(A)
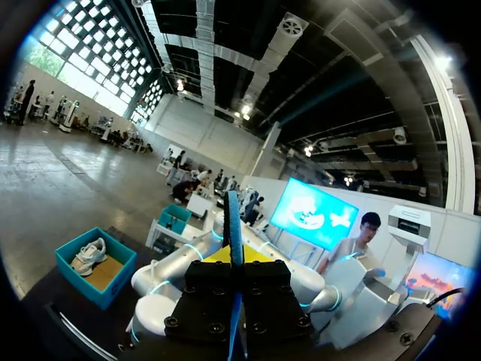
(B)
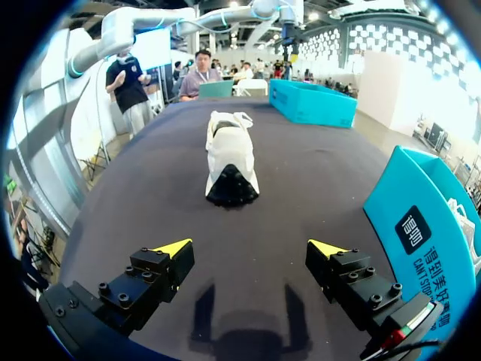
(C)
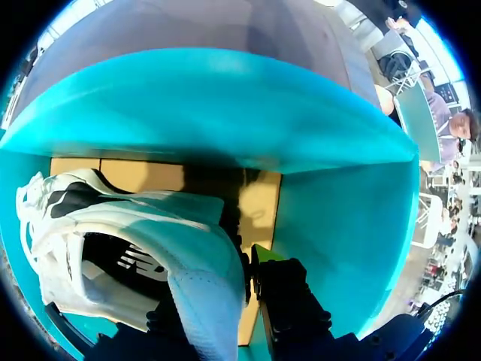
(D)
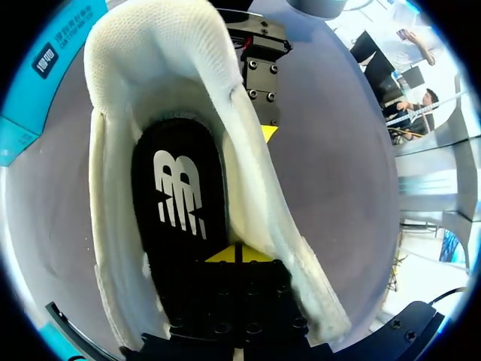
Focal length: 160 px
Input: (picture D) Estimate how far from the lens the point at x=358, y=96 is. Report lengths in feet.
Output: 0.7 ft.
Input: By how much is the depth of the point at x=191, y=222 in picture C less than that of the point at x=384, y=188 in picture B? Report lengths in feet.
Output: 0.4 ft.
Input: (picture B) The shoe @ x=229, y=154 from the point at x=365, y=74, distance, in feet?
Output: 21.1 ft.
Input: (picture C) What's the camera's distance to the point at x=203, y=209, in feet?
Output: 0.4 ft.
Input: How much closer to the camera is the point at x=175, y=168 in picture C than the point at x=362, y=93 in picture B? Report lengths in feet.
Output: 12.3 ft.
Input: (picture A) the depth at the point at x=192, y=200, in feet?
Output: 13.6 ft.
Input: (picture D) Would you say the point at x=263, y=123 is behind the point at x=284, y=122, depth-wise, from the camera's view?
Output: Nope.
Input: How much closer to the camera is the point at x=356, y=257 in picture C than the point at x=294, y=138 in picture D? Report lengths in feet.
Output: 0.3 ft.
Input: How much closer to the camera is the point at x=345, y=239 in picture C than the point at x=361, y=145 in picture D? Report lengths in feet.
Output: 0.4 ft.
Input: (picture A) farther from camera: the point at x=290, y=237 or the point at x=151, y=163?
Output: The point at x=151, y=163.
